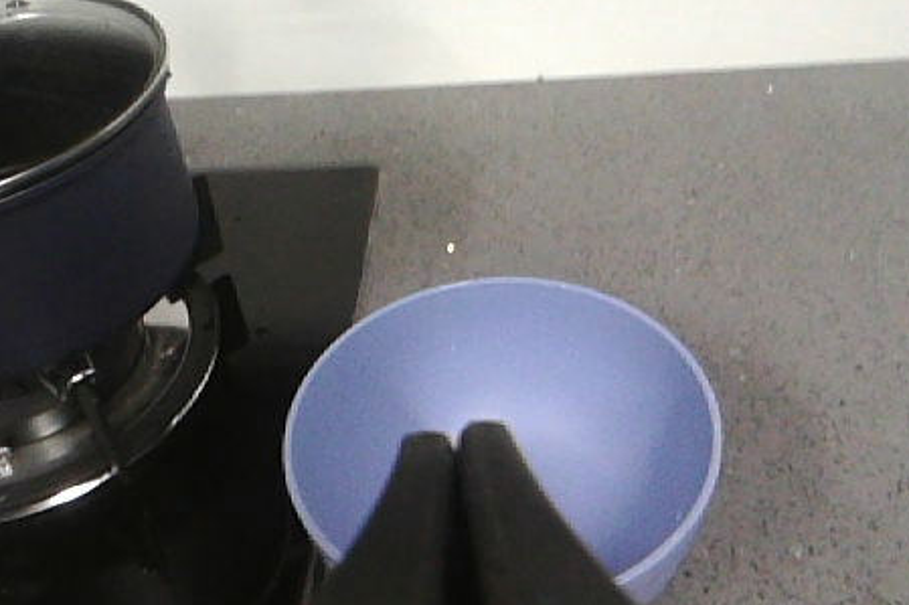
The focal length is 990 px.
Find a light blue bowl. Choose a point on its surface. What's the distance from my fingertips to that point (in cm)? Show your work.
Where the fingertips would meet: at (465, 500), depth: about 11.7 cm
Light blue bowl: at (606, 403), depth: about 40.0 cm
Ahead = object depth - fingertip depth = 40.0 - 11.7 = 28.3 cm
Right of the fingertips: about 5.9 cm
Down from the fingertips: about 3.8 cm
Total distance = sqrt(ahead^2 + right^2 + down^2) = sqrt(28.3^2 + 5.9^2 + 3.8^2) = 29.2 cm
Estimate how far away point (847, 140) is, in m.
0.595
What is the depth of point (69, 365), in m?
0.397
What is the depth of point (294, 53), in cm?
67.7
